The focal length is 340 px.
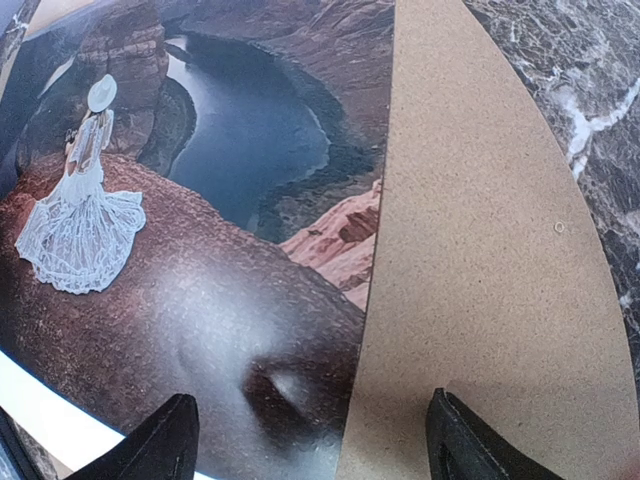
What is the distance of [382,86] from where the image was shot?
4.23 inches

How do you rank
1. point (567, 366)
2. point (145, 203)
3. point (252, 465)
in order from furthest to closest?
point (145, 203) → point (252, 465) → point (567, 366)

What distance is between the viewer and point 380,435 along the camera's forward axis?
0.099 m

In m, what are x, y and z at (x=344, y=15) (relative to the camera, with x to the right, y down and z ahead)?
(0.013, -0.088, 0.113)

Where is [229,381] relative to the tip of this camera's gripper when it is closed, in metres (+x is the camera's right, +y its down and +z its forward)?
(-0.030, -0.001, 0.021)

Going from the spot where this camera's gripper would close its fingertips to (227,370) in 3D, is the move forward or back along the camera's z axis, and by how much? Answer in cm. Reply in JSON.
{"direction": "forward", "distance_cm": 2.2}

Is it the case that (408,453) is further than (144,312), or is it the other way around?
(144,312)

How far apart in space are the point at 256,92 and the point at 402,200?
6.8 centimetres

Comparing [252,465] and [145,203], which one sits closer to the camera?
[252,465]

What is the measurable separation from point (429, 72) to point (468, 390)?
106mm

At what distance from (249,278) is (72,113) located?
0.147 metres

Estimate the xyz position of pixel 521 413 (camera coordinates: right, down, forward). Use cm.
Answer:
(6.9, 5.6, 8.7)

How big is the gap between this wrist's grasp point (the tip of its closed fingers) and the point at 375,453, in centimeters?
3.0

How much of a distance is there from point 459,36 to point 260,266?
4.31 inches

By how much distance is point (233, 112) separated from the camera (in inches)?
4.82

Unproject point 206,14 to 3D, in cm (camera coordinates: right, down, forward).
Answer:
(-4.9, -10.6, 13.2)

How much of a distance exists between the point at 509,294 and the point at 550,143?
52 mm

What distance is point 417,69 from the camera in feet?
0.343

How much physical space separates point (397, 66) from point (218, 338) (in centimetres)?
11.5

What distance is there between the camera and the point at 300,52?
0.117 m

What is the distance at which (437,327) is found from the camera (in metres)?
0.098

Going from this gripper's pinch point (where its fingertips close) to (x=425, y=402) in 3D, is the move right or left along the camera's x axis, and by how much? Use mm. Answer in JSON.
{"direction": "right", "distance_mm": 36}

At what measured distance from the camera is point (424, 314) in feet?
0.326

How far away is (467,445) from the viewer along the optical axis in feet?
0.219

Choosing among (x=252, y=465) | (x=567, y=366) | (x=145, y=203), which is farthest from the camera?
(x=145, y=203)

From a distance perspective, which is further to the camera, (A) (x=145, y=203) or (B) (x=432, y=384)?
(A) (x=145, y=203)

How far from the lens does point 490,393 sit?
0.091 meters
